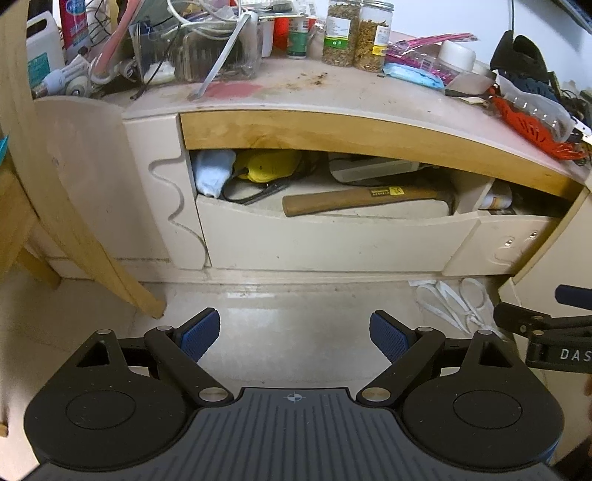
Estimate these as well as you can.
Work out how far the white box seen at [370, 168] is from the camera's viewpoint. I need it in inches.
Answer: Approximately 16.0 in.
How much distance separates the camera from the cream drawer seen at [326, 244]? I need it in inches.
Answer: Approximately 16.4 in.
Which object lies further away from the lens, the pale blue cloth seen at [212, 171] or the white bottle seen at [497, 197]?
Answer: The white bottle.
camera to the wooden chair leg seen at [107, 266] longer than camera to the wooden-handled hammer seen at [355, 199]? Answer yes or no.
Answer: No.
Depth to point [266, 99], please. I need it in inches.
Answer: Approximately 10.3 in.
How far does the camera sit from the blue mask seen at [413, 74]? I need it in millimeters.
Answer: Approximately 384 mm.
